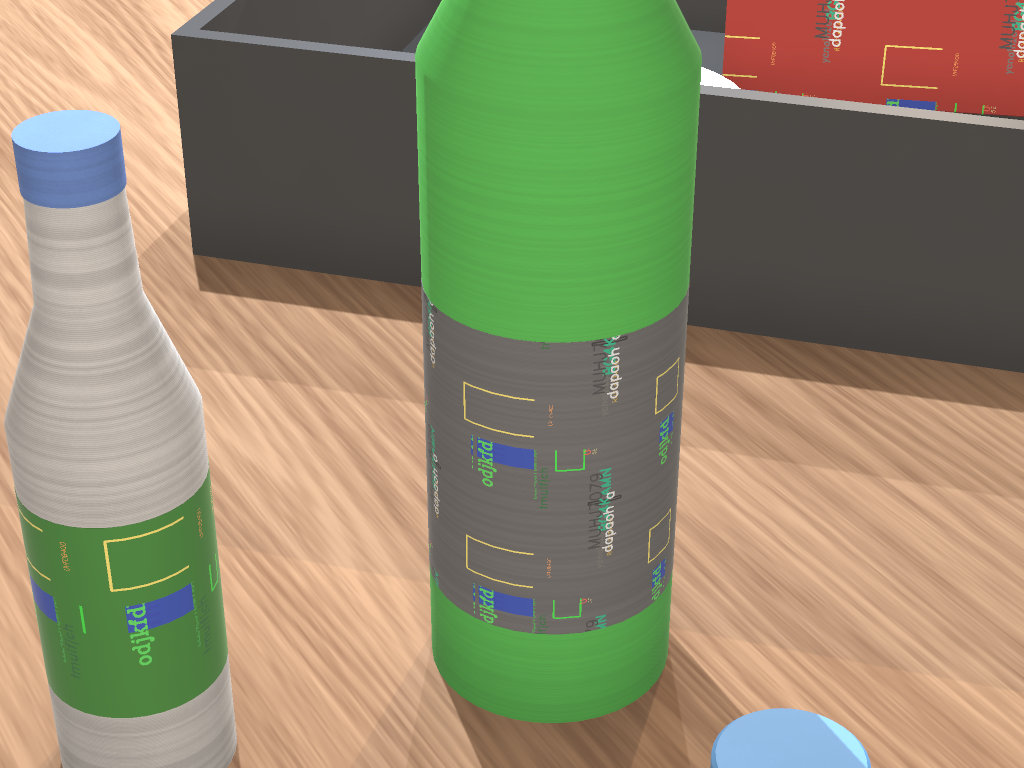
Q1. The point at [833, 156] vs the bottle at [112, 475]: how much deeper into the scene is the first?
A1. The gap is 283mm.

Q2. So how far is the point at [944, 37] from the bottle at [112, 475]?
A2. It's about 698mm.

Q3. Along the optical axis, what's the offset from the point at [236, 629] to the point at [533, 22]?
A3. Something like -166mm.

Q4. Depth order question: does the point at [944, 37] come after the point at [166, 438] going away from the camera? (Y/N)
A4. Y

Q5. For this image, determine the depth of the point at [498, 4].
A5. Approximately 529mm.

